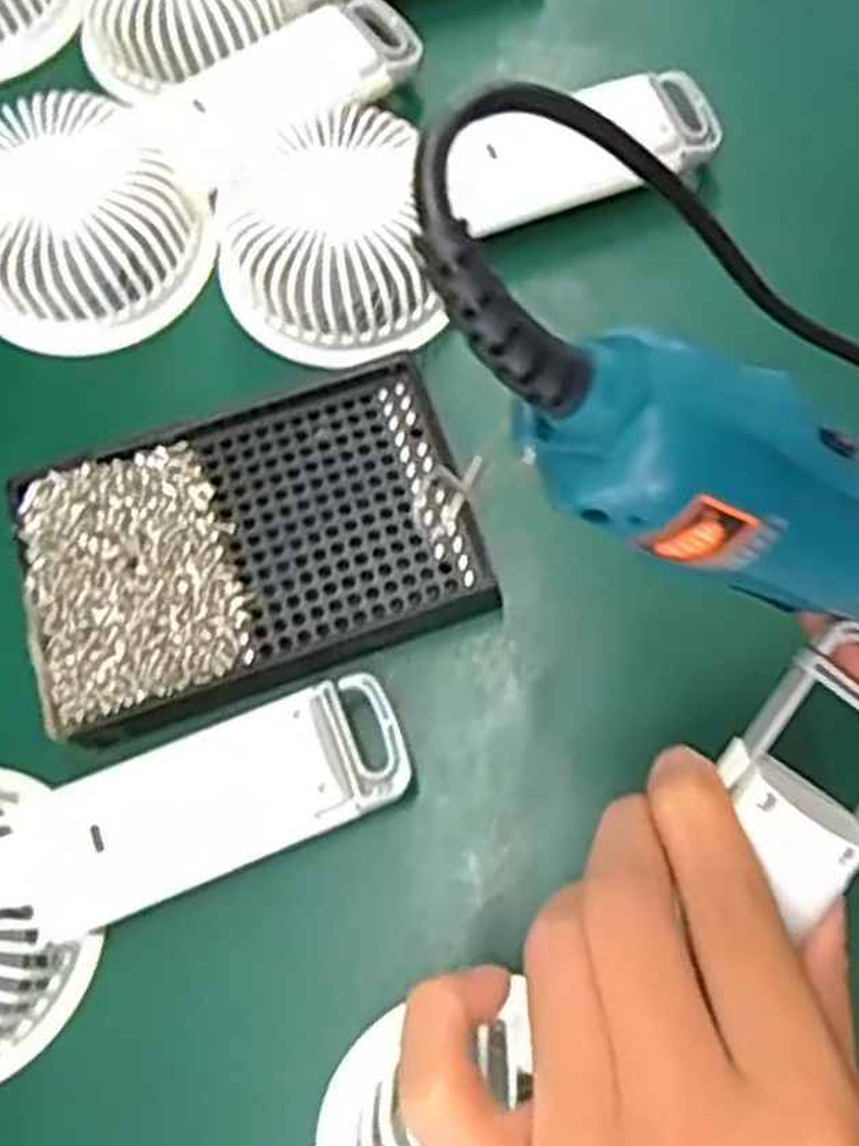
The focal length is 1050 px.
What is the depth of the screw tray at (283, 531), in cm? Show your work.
Opposite edges: (31, 666), (476, 518)
Actual size ~ 15.0 cm
Size in pixels = sqrt((476 - 31)**2 + (666 - 518)**2) = 469 px
Depth = focal length * actual size / size in pixels = 1050 * 15.0 / 469 = 33.6 cm
